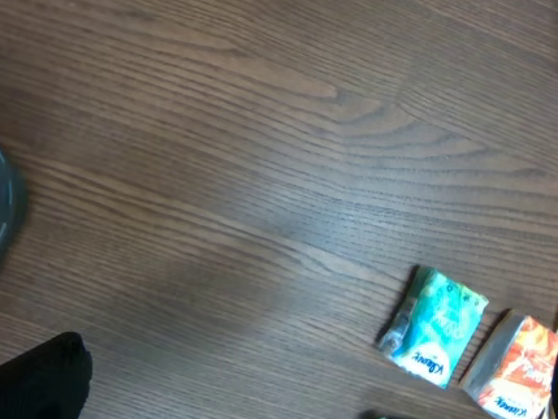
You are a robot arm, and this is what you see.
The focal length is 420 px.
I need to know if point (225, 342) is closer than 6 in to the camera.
No.
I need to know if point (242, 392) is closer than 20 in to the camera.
Yes.
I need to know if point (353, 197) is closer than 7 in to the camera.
No.
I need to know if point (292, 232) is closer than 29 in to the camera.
Yes.
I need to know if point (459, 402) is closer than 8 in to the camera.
No.
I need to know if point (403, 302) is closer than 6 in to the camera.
No.
